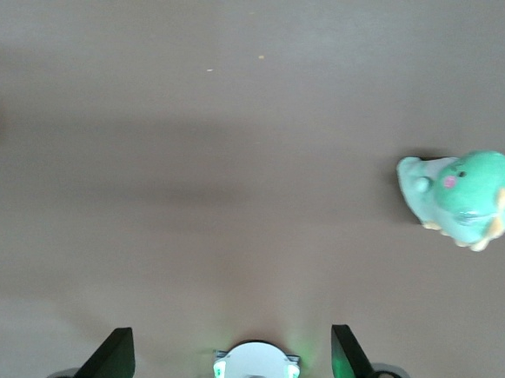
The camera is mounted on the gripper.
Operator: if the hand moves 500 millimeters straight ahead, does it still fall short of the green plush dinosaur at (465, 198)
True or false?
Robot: False.
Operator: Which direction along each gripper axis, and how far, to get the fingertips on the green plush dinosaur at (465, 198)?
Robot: Shift 280 millimeters to the right, 44 millimeters up and 264 millimeters forward.
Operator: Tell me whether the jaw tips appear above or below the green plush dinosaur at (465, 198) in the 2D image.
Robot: The jaw tips appear below the green plush dinosaur at (465, 198) in the 2D image.
